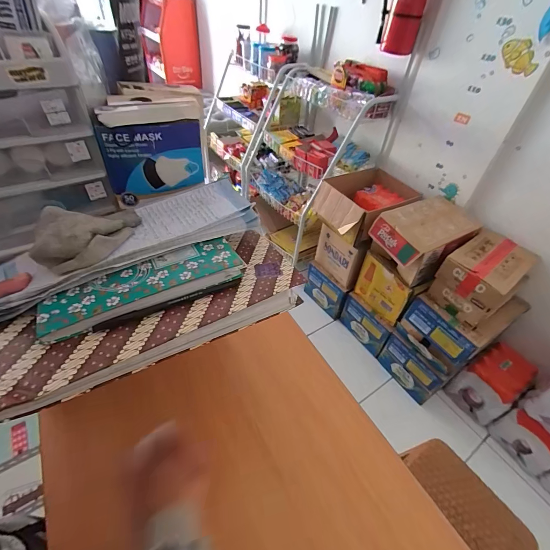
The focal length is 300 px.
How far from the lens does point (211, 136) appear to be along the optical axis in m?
2.158

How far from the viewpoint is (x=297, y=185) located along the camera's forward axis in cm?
180.4

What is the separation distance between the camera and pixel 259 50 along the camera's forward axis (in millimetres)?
1730

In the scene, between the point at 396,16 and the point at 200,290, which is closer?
the point at 200,290

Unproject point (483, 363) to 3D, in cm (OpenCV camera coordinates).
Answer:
(87.9, 37.1, 126.4)

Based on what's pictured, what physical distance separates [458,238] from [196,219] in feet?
3.673

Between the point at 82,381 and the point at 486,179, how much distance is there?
150.3 cm

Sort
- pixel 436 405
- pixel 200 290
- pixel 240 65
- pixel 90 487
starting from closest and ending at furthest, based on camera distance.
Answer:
pixel 200 290, pixel 90 487, pixel 436 405, pixel 240 65

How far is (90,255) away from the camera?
1.058 feet

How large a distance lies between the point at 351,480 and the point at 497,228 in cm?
127.3

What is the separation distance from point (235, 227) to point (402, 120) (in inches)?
55.03

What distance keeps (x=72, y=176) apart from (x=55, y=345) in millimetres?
231

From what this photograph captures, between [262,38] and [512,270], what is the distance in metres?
2.028

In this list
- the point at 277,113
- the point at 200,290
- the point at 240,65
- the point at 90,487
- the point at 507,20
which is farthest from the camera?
the point at 240,65

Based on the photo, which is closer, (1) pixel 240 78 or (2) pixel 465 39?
(2) pixel 465 39

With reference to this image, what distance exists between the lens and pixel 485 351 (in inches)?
50.67

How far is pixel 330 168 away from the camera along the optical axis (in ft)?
4.557

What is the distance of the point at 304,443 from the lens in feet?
1.849

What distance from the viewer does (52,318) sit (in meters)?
0.299

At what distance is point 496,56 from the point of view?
105.6 centimetres

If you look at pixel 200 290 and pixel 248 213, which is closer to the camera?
pixel 200 290

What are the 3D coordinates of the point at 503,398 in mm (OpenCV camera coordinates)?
(909, 490, 1196)

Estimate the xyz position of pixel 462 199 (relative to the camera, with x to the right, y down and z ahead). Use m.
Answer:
(0.815, -0.330, 1.282)
